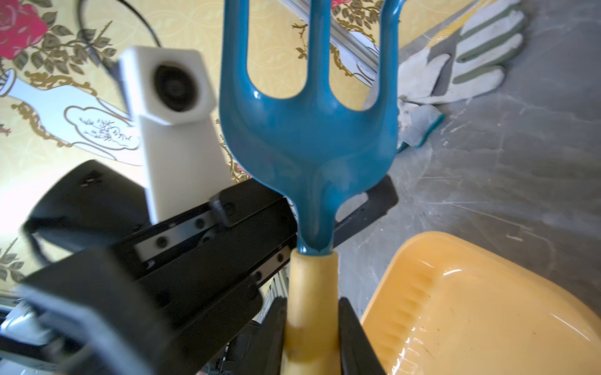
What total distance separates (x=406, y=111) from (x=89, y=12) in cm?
75.8

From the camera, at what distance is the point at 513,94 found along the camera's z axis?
0.27m

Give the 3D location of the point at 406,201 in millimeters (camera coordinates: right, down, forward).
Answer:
(167, 20, 346)

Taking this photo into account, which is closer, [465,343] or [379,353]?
[465,343]

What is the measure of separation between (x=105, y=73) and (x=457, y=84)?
0.78 m

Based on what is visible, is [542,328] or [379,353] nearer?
[542,328]

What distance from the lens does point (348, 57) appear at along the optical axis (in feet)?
2.16

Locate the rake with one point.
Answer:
[309, 130]

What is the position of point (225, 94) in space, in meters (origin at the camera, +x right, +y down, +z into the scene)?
(-0.029, -0.032, 0.077)

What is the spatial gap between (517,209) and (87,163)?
379 mm

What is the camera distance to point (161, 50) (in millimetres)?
101

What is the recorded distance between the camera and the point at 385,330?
0.786 ft

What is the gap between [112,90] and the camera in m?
0.54

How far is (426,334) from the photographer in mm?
235

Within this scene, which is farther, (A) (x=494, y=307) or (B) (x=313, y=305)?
(A) (x=494, y=307)

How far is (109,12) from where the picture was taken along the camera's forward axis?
1.672 feet

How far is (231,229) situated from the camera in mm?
125

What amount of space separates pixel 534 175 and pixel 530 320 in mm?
131
